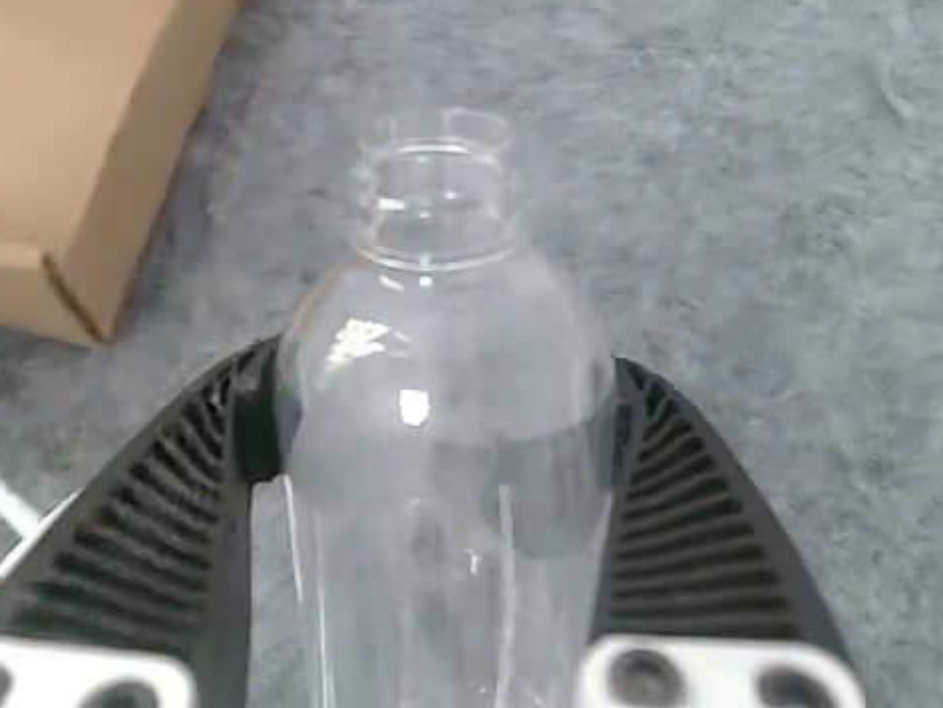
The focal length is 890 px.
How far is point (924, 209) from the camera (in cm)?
27.7
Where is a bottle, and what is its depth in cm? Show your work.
Location: (448, 370)
Endpoints: (277, 408), (613, 408)
Apparent size = 613 - 277 = 336 px
True size ≈ 4.6 cm
Distance = focal length × true size / apparent size = 890 × 4.6 / 336 = 12.2 cm
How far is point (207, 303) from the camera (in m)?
0.241
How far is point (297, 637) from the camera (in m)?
0.207
